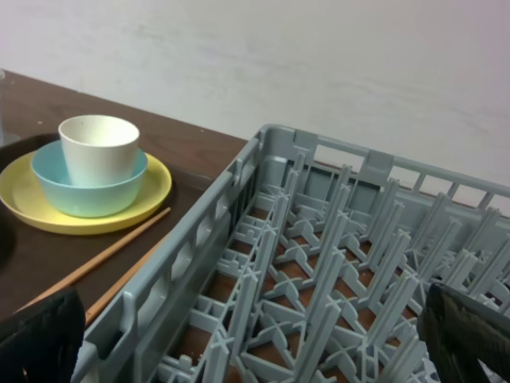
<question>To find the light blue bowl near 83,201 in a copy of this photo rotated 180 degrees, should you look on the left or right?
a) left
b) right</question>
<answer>b)</answer>
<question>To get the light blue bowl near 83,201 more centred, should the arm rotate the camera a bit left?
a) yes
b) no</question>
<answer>a)</answer>
